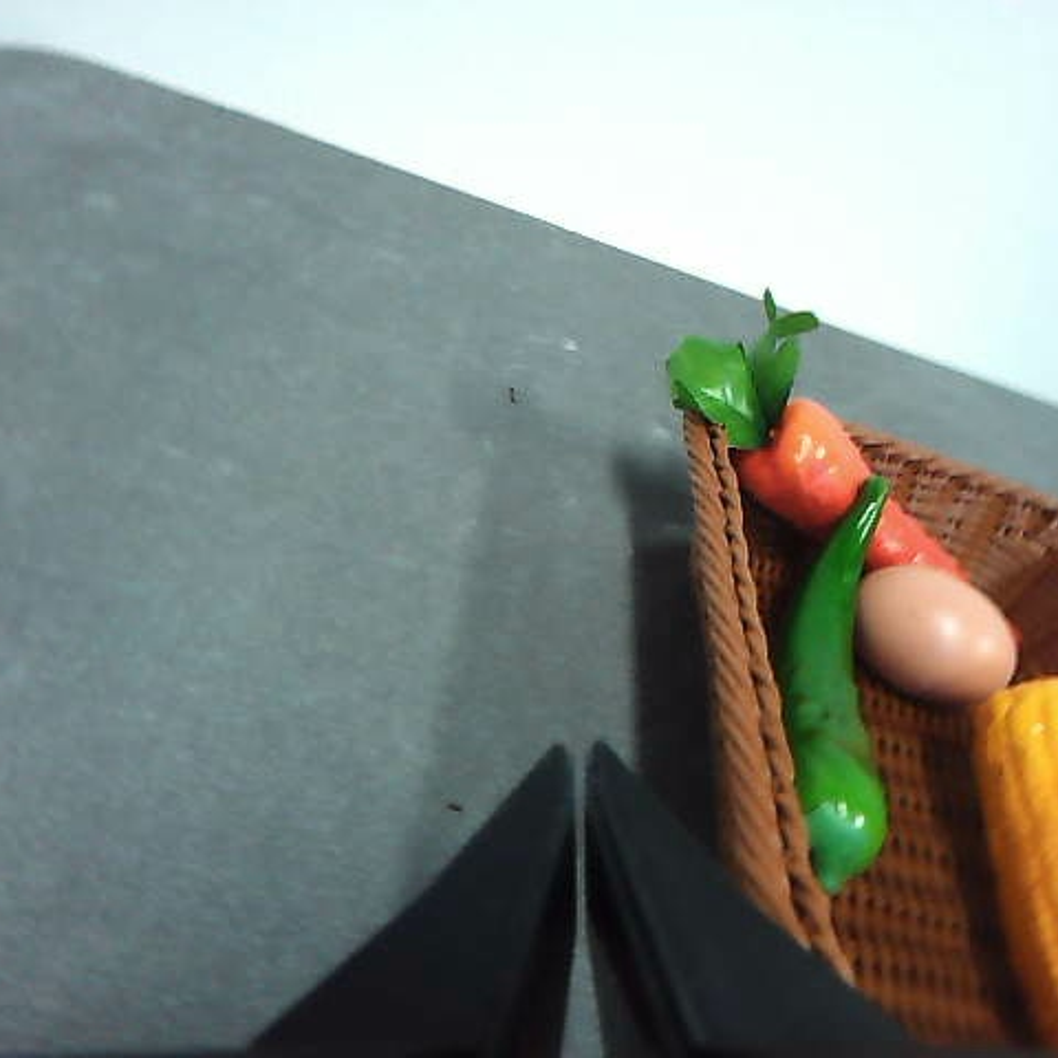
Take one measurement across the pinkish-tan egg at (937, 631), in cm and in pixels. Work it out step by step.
True size ≈ 4.6 cm
Edge pixels: (937, 569), (937, 699)
Size in the image = 699 − 569 = 130 px
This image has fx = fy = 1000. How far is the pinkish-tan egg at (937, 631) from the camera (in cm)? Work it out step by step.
Distance from the camera = focal length × true size / size in the image = 1000 × 4.6 / 130 = 35.4 cm
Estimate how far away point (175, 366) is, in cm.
39.0
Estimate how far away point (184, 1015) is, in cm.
20.2
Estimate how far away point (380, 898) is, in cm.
23.8
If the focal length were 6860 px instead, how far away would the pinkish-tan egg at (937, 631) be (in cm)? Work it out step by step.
Distance from the camera = focal length × true size / size in the image = 6860 × 4.6 / 130 = 242.7 cm
